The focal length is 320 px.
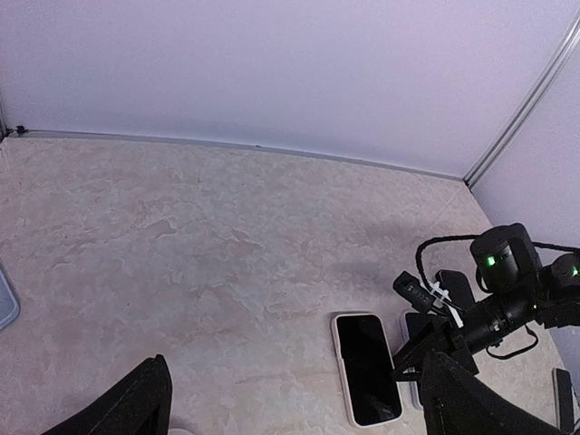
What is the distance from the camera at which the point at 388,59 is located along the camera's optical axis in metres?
0.525

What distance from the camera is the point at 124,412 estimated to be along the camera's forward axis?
0.065 metres

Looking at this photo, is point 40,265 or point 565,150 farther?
point 565,150

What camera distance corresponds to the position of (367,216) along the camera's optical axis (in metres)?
0.576

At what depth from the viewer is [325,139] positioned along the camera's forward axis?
0.650 metres

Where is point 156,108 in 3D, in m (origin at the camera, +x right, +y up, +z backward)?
(-0.234, 0.191, -0.503)

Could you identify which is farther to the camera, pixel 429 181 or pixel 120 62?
pixel 429 181

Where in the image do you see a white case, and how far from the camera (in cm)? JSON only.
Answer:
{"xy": [367, 367], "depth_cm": 36.5}

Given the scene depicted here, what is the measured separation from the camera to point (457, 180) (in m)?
0.855

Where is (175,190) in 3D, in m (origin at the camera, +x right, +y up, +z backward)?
(-0.176, 0.042, -0.466)

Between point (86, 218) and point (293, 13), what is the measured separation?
1.414ft

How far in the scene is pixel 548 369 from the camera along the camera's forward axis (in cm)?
46.2

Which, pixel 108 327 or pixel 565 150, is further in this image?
pixel 565 150

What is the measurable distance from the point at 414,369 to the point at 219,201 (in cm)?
36.3

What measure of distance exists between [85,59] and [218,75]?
0.228 m

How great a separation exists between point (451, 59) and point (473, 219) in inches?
15.35

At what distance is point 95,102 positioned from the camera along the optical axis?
1.494ft

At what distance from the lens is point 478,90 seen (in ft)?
2.017
